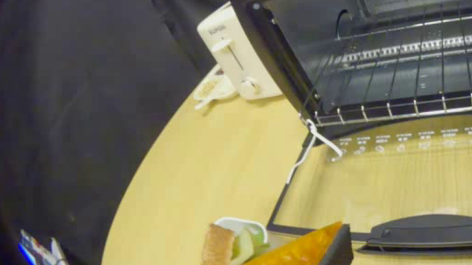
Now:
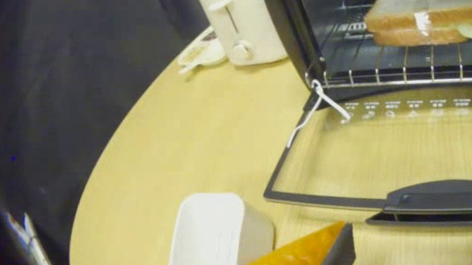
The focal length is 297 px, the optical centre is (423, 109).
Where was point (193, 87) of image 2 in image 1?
[209, 121]
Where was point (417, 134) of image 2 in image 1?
[412, 164]
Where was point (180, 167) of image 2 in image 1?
[200, 198]
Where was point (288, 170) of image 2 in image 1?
[288, 204]
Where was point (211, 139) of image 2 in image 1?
[227, 172]
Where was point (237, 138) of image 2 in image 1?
[249, 171]
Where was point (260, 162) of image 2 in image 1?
[270, 194]
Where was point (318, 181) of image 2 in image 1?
[318, 214]
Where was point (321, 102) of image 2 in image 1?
[316, 139]
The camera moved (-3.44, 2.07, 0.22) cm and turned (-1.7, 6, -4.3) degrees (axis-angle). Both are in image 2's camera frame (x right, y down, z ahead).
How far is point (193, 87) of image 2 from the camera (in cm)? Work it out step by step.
In image 1: (209, 121)
Lens distortion: too large to triangulate
Estimated depth: about 33.3 cm
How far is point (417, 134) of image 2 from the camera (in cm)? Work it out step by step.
In image 1: (412, 164)
Lens distortion: too large to triangulate
Estimated depth: about 24.9 cm
